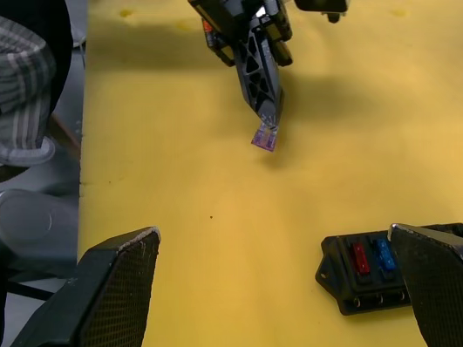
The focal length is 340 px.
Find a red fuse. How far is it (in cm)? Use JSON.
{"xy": [360, 259], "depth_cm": 19.9}
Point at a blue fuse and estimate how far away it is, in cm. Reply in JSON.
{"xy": [383, 250], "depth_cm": 20.3}
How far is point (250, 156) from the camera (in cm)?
26.8
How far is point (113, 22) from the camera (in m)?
0.334
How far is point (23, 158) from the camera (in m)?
0.797
